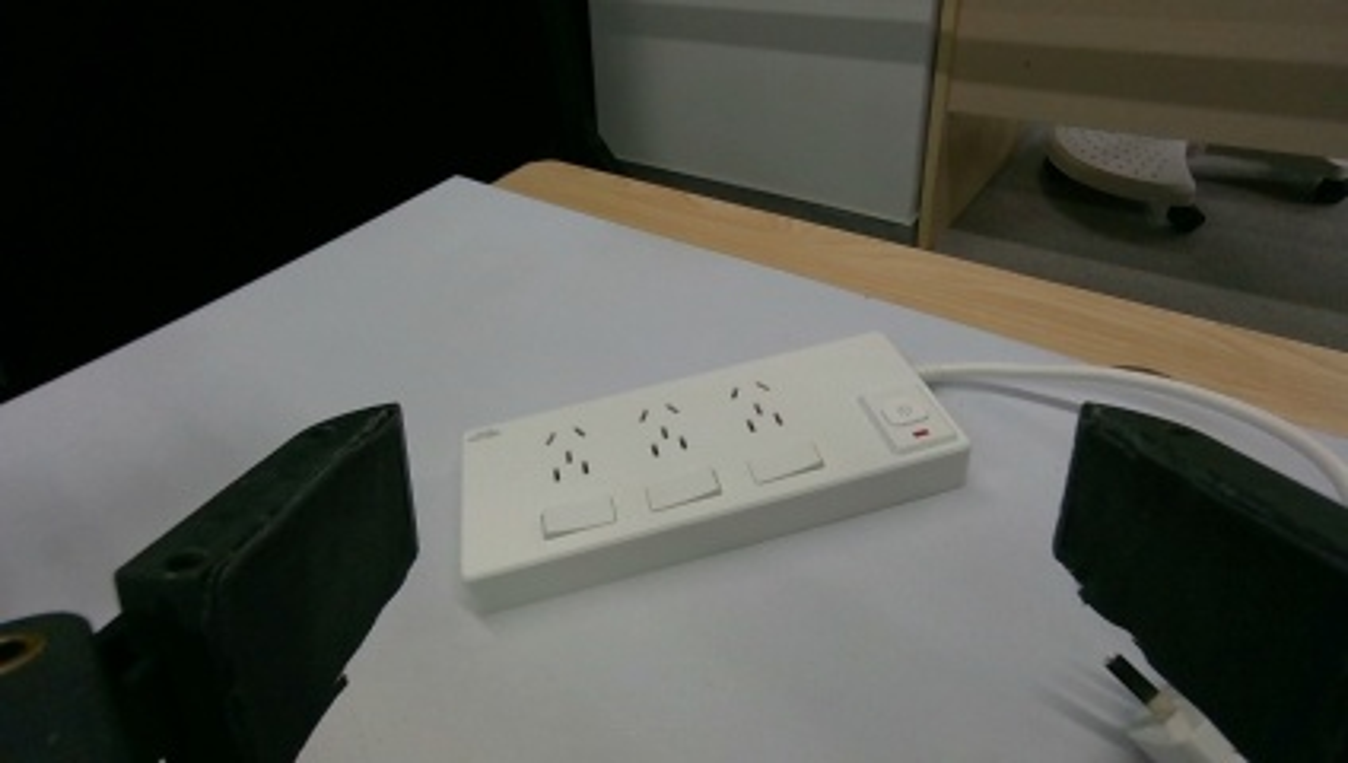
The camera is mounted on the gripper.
Find the distance between the plug @ 1171,732 and the camera. (in centimetres) Answer: 19.3 centimetres.
Please tell me how long the white power strip is. (in centimetres) Answer: 20.7 centimetres.
